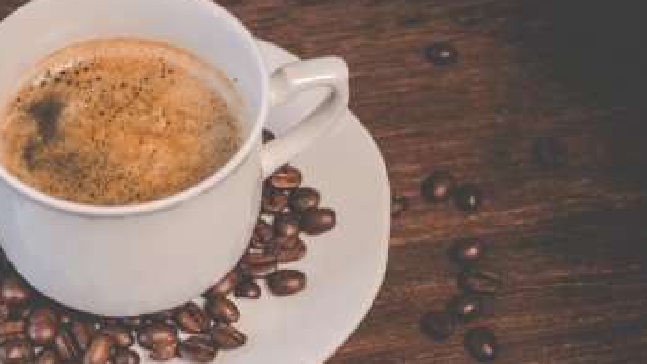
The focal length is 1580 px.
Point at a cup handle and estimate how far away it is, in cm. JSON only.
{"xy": [315, 119], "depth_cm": 42.8}
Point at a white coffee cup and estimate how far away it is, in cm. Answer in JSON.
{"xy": [161, 226], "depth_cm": 39.7}
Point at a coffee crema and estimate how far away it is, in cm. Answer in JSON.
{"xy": [119, 122], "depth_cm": 44.8}
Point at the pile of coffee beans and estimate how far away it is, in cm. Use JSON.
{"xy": [71, 333], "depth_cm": 43.6}
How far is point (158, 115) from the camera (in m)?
0.452
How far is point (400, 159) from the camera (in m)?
0.515
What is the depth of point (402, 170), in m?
0.512
